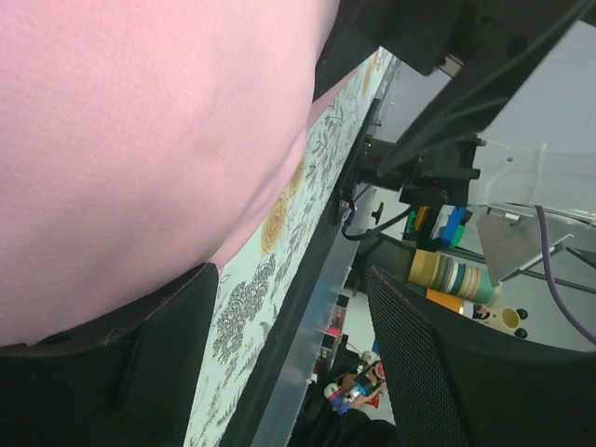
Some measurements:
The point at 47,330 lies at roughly 7.6 centimetres from the camera.
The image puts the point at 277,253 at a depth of 26.8 centimetres.
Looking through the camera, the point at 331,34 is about 19.1 centimetres away.
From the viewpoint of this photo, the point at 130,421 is 7.4 centimetres away.
